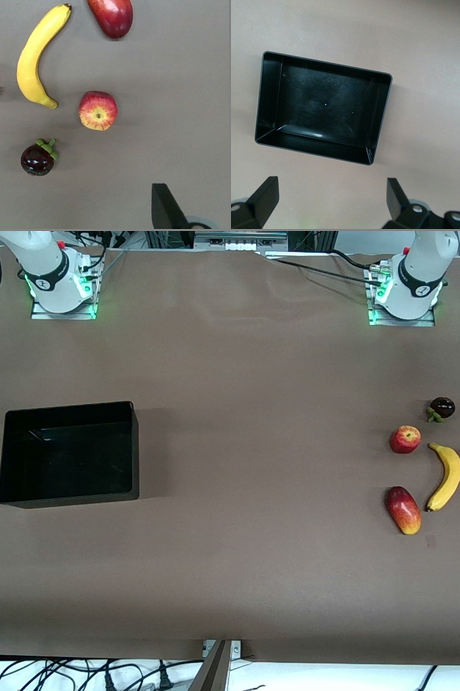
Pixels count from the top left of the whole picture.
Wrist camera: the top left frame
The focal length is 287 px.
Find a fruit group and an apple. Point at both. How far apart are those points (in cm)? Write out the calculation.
Fruit group: pixel (37, 160), depth ≈ 51.9 cm
Apple: pixel (97, 109), depth ≈ 48.8 cm
Gap in the image plane ≈ 14.4 cm
Depth gap = 51.9 - 48.8 = 3.1 cm
Distance = √(gap in the image plane² + depth gap²) = √(14.4² + 3.1²) = 14.7 cm
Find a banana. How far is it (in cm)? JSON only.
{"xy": [37, 57], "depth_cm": 50.3}
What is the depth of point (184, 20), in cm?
51.9
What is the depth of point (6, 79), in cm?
53.6
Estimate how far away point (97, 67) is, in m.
0.535
